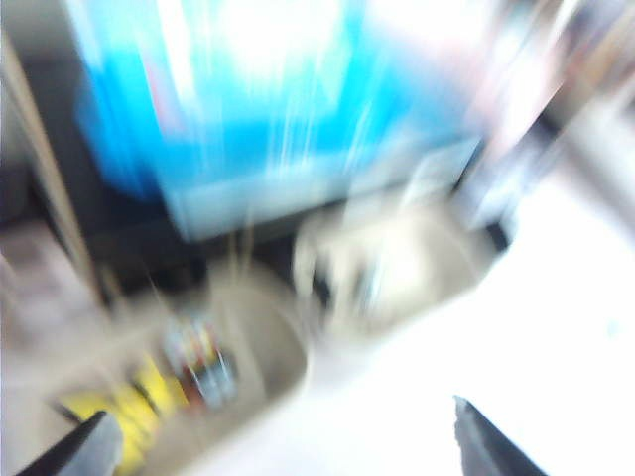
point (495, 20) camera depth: 35.4 cm
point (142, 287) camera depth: 30.1 cm
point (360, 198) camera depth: 41.3 cm
